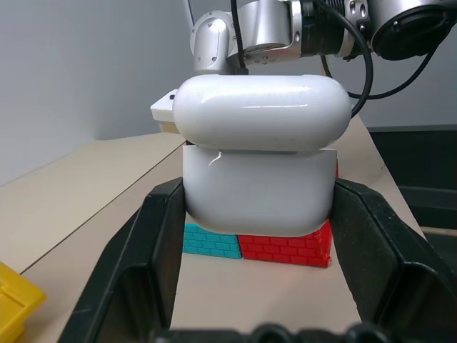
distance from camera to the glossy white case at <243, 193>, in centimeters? About 8.9 cm.
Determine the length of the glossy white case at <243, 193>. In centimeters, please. 4.7 cm.
